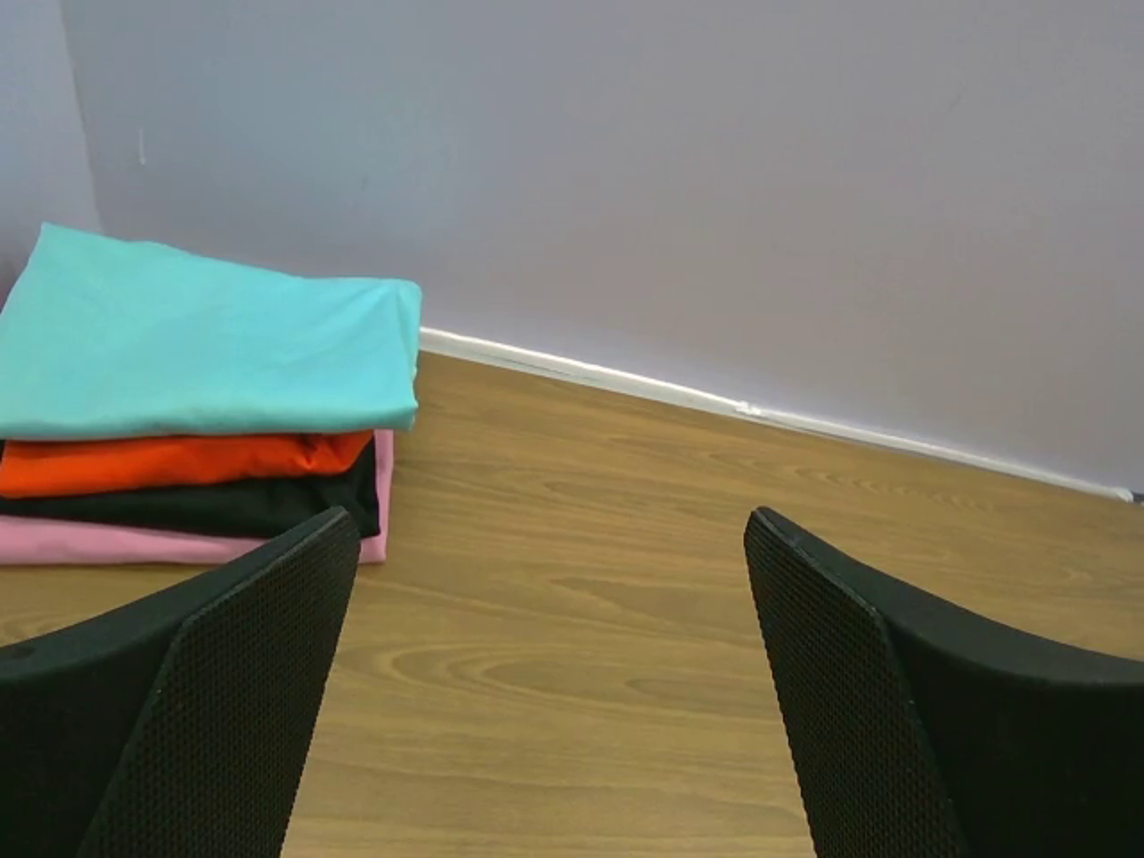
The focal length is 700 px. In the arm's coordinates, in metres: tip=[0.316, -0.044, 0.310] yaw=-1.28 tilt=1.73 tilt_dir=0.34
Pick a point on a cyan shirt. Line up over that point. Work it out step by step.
Cyan shirt: pixel (197, 340)
Where the gripper would land: below the picture
Gap right in the picture ≈ -0.184 m
Gap up in the picture ≈ 0.266 m
Picture right, in the arm's axes = (cos(yaw), sin(yaw)) = (cos(-1.28), sin(-1.28)) = (0.287, -0.958)
Picture up, in the arm's axes = (-sin(yaw), cos(yaw)) = (0.958, 0.287)
Move = gap right × picture right + gap up × picture up = -0.184 × (0.287, -0.958) + 0.266 × (0.958, 0.287) = (0.202, 0.253) m
Target = tip + move = (0.316, -0.044) + (0.202, 0.253) = (0.518, 0.209) m
Length of the move = √(0.202² + 0.253²) = 0.324 m
Lined up to begin with (within 0.02 m)? 0.324 ≥ 0.02, so no
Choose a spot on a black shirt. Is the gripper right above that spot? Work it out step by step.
Black shirt: pixel (233, 508)
Where the gripper would land: below the picture
Gap right in the picture ≈ -0.135 m
Gap up in the picture ≈ 0.185 m
Picture right, in the arm's axes = (cos(yaw), sin(yaw)) = (cos(-1.28), sin(-1.28)) = (0.287, -0.958)
Picture up, in the arm's axes = (-sin(yaw), cos(yaw)) = (0.958, 0.287)
Move = gap right × picture right + gap up × picture up = -0.135 × (0.287, -0.958) + 0.185 × (0.958, 0.287) = (0.138, 0.182) m
Target = tip + move = (0.316, -0.044) + (0.138, 0.182) = (0.454, 0.138) m
Length of the move = √(0.138² + 0.182²) = 0.228 m
Lined up (within 0.02 m)? 0.228 ≥ 0.02, so no
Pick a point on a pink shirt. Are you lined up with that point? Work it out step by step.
Pink shirt: pixel (106, 542)
Where the gripper would land: below the picture
Gap right in the picture ≈ -0.199 m
Gap up in the picture ≈ 0.164 m
Picture right, in the arm's axes = (cos(yaw), sin(yaw)) = (cos(-1.28), sin(-1.28)) = (0.287, -0.958)
Picture up, in the arm's axes = (-sin(yaw), cos(yaw)) = (0.958, 0.287)
Move = gap right × picture right + gap up × picture up = -0.199 × (0.287, -0.958) + 0.164 × (0.958, 0.287) = (0.100, 0.238) m
Target = tip + move = (0.316, -0.044) + (0.100, 0.238) = (0.416, 0.194) m
Length of the move = √(0.100² + 0.238²) = 0.258 m
Lined up (within 0.02 m)? 0.258 ≥ 0.02, so no
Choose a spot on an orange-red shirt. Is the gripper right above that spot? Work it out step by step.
Orange-red shirt: pixel (170, 462)
Where the gripper would land: below the picture
Gap right in the picture ≈ -0.171 m
Gap up in the picture ≈ 0.191 m
Picture right, in the arm's axes = (cos(yaw), sin(yaw)) = (cos(-1.28), sin(-1.28)) = (0.287, -0.958)
Picture up, in the arm's axes = (-sin(yaw), cos(yaw)) = (0.958, 0.287)
Move = gap right × picture right + gap up × picture up = -0.171 × (0.287, -0.958) + 0.191 × (0.958, 0.287) = (0.134, 0.219) m
Target = tip + move = (0.316, -0.044) + (0.134, 0.219) = (0.450, 0.175) m
Length of the move = √(0.134² + 0.219²) = 0.257 m
Lined up (within 0.02 m)? 0.257 ≥ 0.02, so no
